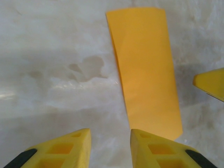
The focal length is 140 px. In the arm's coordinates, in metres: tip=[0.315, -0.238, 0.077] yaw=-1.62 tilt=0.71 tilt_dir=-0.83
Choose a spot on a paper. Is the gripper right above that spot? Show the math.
Paper: at (145, 70)
Spot straight below the gripper: (80, 118)
Gap right in the picture ≈ 0.090 m
Gap up in the picture ≈ 0.059 m
Picture right, in the arm's axes = (cos(yaw), sin(yaw)) = (cos(-1.62), sin(-1.62)) = (-0.049, -0.999)
Picture up, in the arm's axes = (-sin(yaw), cos(yaw)) = (0.999, -0.049)
Move = gap right × picture right + gap up × picture up = 0.090 × (-0.049, -0.999) + 0.059 × (0.999, -0.049) = (0.055, -0.093) m
Goal = tip + move = (0.315, -0.238) + (0.055, -0.093) = (0.370, -0.331) m
Distance to move = √(0.055² + (-0.093)²) = 0.108 m
Lined up (within 0.02 m)? 0.108 ≥ 0.02, so no
